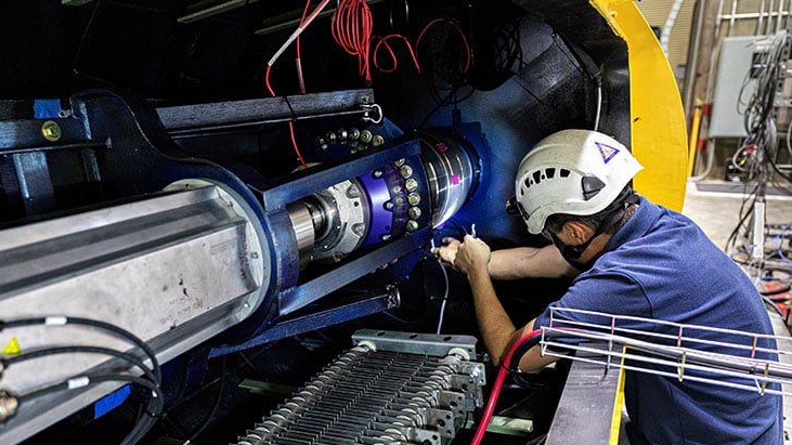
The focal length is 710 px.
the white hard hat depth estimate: 5 feet
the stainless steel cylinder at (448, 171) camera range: 6 feet
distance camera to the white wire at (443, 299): 7 feet
